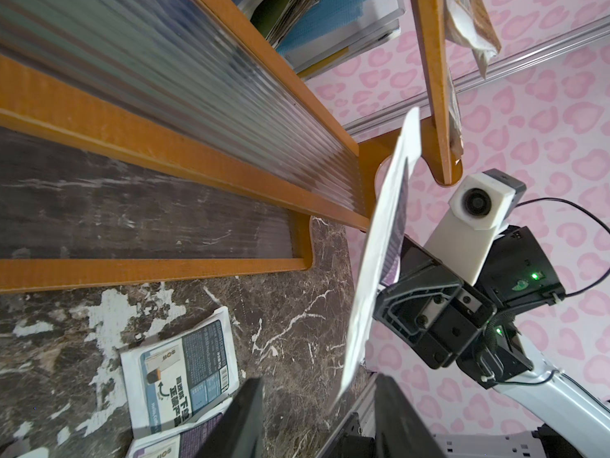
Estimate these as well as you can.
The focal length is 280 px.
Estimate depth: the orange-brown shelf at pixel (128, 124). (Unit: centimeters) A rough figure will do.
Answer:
around 13 centimeters
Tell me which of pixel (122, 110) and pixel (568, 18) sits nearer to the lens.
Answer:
pixel (122, 110)
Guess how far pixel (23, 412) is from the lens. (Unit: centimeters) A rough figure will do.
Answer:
around 20 centimeters
